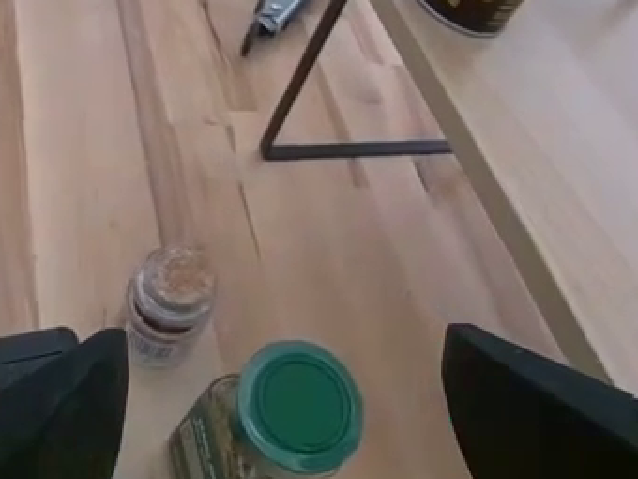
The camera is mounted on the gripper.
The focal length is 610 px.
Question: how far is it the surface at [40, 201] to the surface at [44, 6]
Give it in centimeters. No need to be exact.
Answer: 16 centimeters.

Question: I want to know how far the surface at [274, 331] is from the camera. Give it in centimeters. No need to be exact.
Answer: 34 centimeters.

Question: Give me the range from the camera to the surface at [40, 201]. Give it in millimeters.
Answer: 319 millimeters.

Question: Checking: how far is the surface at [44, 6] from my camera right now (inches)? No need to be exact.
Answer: 16 inches.

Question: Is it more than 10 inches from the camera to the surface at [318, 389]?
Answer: No.

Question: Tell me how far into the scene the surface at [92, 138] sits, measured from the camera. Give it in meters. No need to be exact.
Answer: 0.36 meters.

